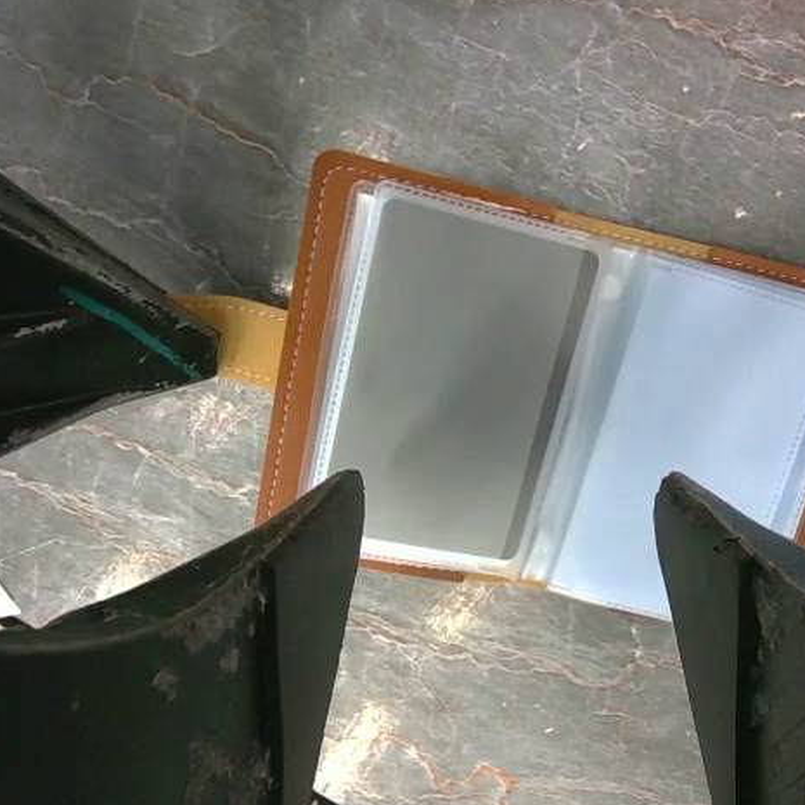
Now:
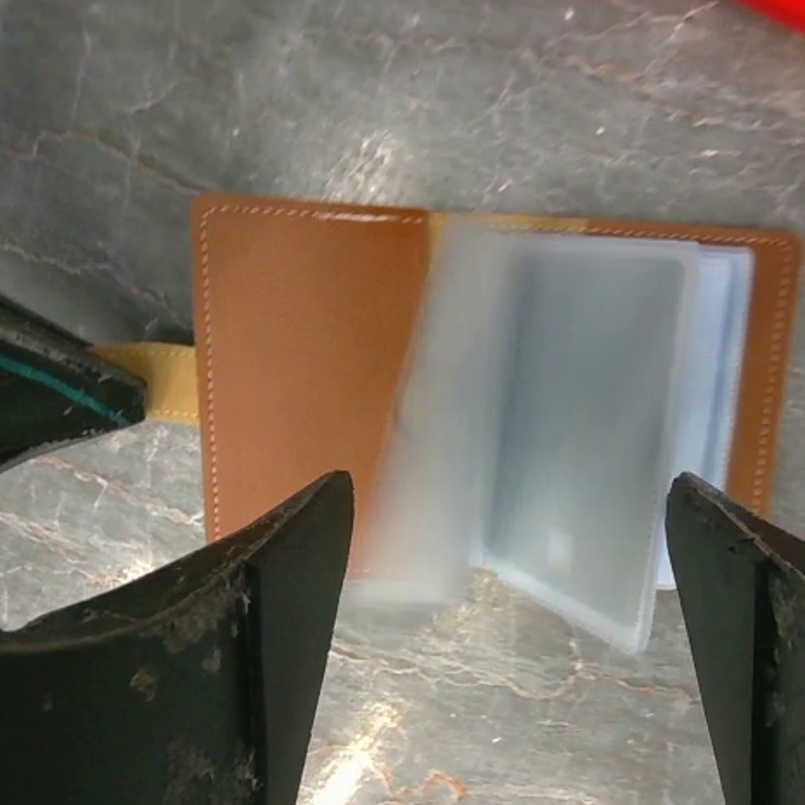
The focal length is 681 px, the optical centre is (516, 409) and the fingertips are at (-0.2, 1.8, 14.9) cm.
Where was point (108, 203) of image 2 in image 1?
[162, 153]
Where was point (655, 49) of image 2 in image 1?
[746, 4]
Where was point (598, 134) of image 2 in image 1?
[683, 92]
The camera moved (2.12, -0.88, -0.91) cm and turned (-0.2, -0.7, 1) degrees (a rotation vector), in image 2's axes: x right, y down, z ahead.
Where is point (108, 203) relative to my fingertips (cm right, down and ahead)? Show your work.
In image 1: (162, 153)
Lens distortion: small
Corrected for the turn = (162, 153) rotated by (0.2, 0.7, -1) degrees = (168, 158)
Disparity in x = 168 - 108 = 60 px
Pixels from centre = 168 - 516 = -348 px
Depth = (focal length * move right - pixels from centre * move ahead) / disparity = (681 * 2.12 - (-348) * (-0.91)) / 60 = (1443.72 - 316.68) / 60 = 1127.04 / 60 = 18.8 cm
Right of the camera ~ -11.5 cm
Down from the camera ~ -5.7 cm
From the fingertips = (right, down, depth) - fingertips = (-11.5, -5.7, 18.8) - (-0.2, 1.8, 14.9) = (-11.3, -7.5, 3.9) cm
If I closed now, would that point be between the fingertips? no
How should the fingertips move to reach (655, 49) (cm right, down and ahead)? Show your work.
In image 1: (746, 4)
Lens distortion: small
Corrected for the turn = (746, 4) rotated by (0.2, 0.7, -1) degrees = (749, -5)
Disparity in x = 749 - 655 = 94 px
Pixels from centre = 749 - 516 = 233 px
Depth = (focal length * move right - pixels from centre * move ahead) / disparity = (681 * 2.12 - 233 * (-0.91)) / 94 = (1443.72 - (-212.03)) / 94 = 1655.75 / 94 = 17.6 cm
Right of the camera = (x - centre x) * depth / focal length = (655 - 516) * 17.6 / 681 = 3.6 cm
Down from the camera = (y - centre y) * depth / focal length = (49 - 409) * 17.6 / 681 = -9.3 cm
From the fingertips = (right, down, depth) - fingertips = (3.6, -9.3, 17.6) - (-0.2, 1.8, 14.9) = (3.8, -11.1, 2.7) cm
If I closed now, would that point be between the fingertips? no
